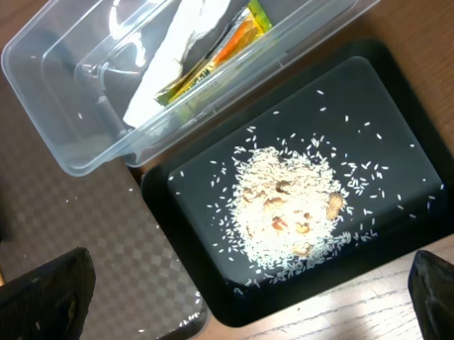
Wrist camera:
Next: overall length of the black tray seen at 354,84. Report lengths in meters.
0.283 meters
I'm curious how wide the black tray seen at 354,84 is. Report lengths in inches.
7.9 inches
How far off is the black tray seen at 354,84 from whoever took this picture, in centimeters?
30.6 centimeters
